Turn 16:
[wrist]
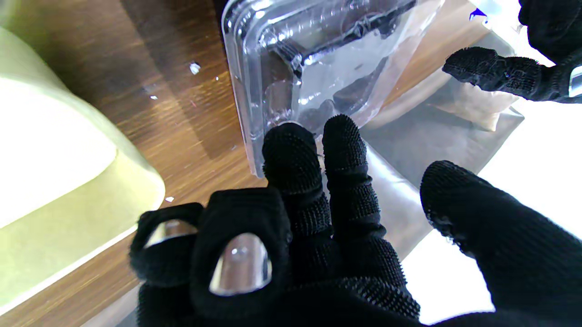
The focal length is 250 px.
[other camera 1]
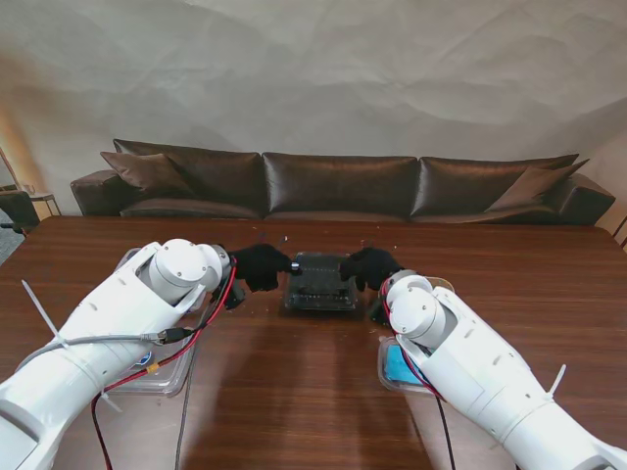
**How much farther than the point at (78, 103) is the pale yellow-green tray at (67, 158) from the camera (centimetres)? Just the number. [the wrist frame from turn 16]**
5.2

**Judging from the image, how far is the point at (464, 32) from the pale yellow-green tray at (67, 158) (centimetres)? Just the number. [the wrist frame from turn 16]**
58.7

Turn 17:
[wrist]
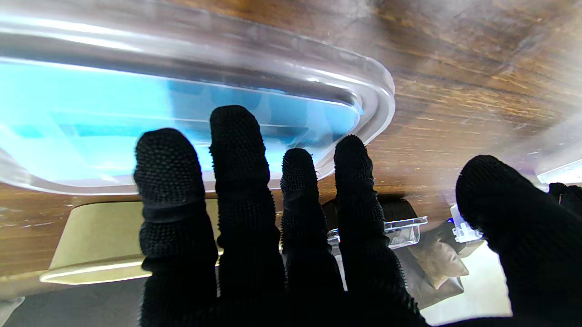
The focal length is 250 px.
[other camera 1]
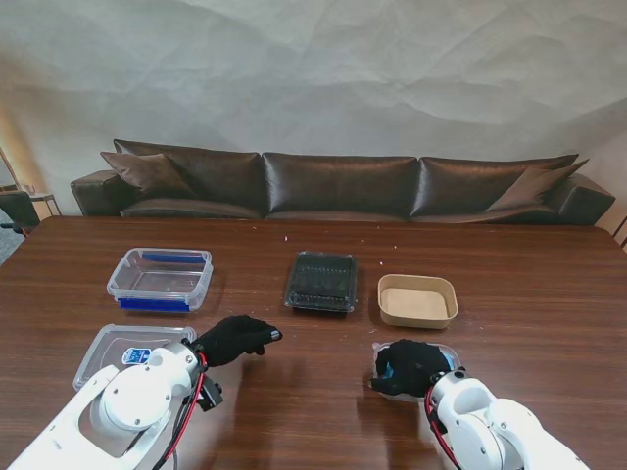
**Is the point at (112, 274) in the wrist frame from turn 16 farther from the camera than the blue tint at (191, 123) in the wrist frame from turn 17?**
Yep.

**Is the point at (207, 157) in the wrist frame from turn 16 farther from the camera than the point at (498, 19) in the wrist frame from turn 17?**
Yep.

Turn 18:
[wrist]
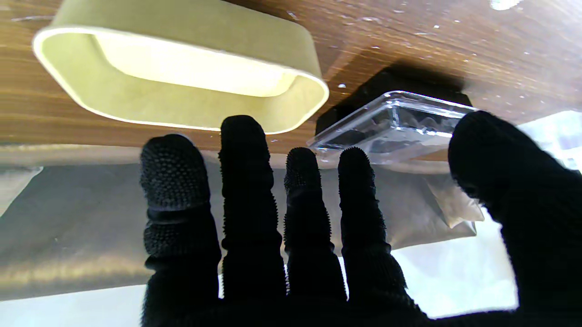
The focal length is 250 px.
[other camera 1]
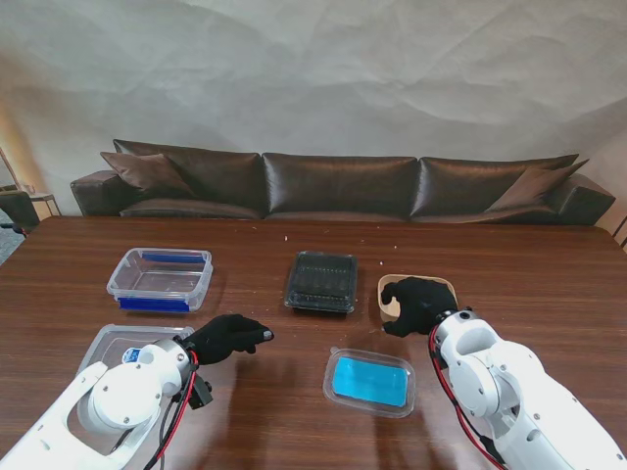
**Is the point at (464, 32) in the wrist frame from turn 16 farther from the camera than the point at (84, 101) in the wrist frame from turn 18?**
Yep.

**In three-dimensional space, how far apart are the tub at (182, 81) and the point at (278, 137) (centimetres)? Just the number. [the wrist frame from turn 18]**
18.3

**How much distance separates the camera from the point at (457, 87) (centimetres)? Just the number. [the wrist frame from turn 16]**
59.4

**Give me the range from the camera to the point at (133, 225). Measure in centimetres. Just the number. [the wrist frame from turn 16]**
13.5

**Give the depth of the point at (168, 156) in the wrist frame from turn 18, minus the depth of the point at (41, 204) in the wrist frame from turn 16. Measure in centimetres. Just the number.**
-6.5

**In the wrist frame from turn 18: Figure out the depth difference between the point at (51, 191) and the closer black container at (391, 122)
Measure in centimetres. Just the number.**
15.2

